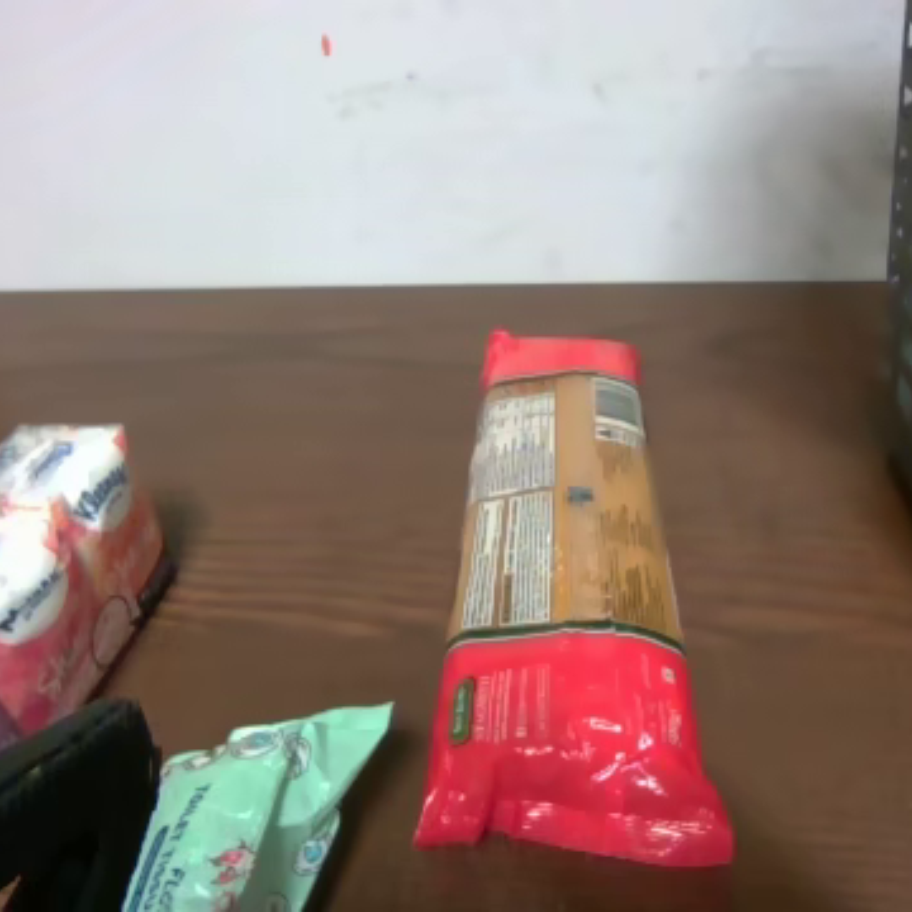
Prompt: If someone pokes the left side of the red pasta package from the camera's perspective, does it slide farther or closer with respect to the mint packet @ (244, 819)?
Response: Farther.

Prompt: Reading across the image the way English is read, which one comes later, the red pasta package or the mint packet @ (244, 819)?
Response: The red pasta package.

